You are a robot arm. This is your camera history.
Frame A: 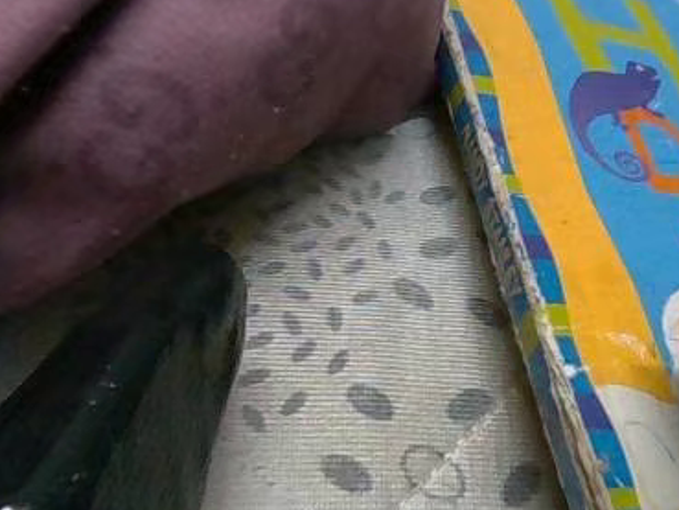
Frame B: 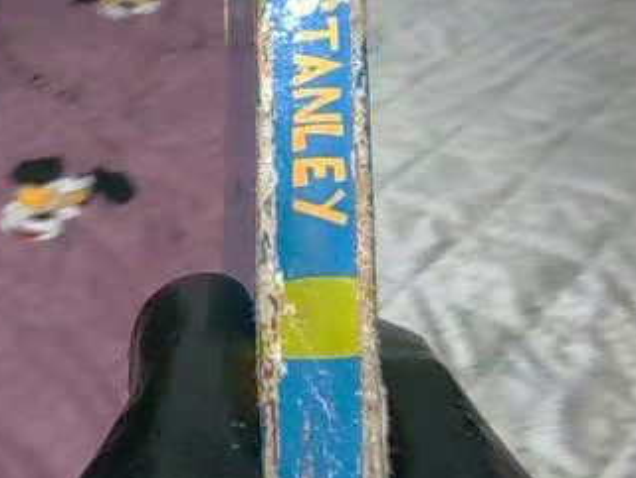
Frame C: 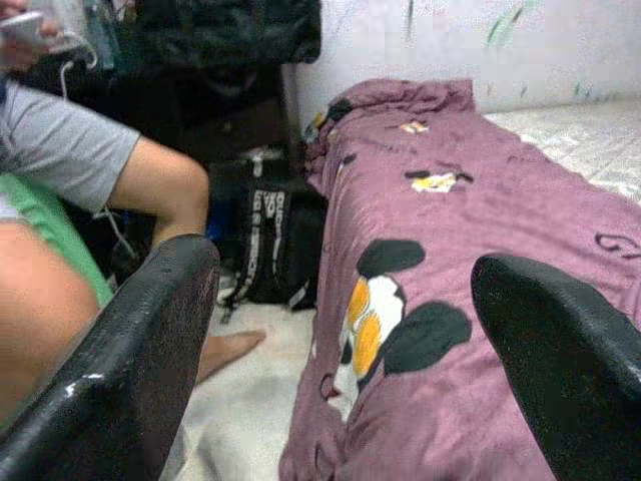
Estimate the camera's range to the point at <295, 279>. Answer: 114.8 centimeters
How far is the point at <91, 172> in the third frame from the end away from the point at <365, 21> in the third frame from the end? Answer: 4.4 centimeters
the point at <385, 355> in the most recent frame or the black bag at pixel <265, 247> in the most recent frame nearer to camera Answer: The point at <385, 355> in the most recent frame
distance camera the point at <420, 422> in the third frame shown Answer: 32.5 centimeters
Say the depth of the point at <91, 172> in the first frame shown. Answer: 8.1 centimeters
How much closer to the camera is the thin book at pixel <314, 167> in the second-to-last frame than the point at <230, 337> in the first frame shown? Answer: 2.6 centimeters
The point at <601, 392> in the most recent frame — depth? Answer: 6.0 centimeters
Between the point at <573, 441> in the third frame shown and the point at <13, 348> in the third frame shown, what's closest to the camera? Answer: The point at <573, 441> in the third frame shown
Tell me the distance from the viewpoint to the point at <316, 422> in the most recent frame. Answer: 59.5 centimeters
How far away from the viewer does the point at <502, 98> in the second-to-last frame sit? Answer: 85.5 centimeters
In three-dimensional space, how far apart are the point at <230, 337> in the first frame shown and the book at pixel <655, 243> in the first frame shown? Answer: 8.0 centimeters
